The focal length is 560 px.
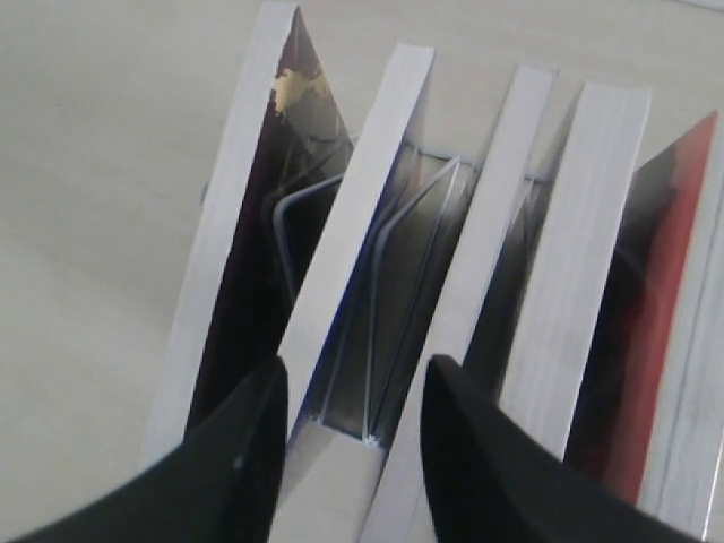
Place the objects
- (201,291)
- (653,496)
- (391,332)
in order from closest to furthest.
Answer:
(653,496) < (201,291) < (391,332)

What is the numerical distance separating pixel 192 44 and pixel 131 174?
110 mm

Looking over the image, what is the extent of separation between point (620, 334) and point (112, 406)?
0.332 meters

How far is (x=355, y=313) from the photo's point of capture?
220 mm

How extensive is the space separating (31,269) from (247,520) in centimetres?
40.1

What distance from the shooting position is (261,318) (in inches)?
7.88

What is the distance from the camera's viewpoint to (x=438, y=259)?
36.8cm

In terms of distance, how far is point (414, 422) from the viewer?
0.144 meters

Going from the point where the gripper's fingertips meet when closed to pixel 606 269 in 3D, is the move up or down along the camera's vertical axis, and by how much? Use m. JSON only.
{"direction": "up", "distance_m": 0.026}

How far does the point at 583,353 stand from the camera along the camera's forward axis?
0.133 meters

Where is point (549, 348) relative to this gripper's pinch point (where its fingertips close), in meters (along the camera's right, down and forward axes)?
(0.046, -0.007, 0.014)

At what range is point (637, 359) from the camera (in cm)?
15.3

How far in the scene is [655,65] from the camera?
368mm

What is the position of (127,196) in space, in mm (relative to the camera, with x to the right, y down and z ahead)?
(-171, -37, 410)

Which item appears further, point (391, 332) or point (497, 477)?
point (391, 332)

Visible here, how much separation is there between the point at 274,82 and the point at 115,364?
0.937ft

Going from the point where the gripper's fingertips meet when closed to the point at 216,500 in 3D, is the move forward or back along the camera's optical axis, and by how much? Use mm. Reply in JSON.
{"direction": "back", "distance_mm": 54}

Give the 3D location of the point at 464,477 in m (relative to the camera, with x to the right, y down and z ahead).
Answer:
(0.016, 0.035, 0.085)

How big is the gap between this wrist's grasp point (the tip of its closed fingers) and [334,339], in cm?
6.1

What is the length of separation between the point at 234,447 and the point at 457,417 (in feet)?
0.116

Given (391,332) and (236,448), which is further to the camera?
(391,332)

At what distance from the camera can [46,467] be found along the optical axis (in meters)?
0.378

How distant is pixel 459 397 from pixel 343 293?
66mm

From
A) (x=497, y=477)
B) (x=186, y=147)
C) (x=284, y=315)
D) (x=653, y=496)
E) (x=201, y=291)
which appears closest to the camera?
(x=497, y=477)

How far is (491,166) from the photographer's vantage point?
0.155 metres

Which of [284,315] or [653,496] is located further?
[284,315]

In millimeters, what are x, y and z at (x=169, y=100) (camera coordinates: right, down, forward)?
(-144, -110, 422)
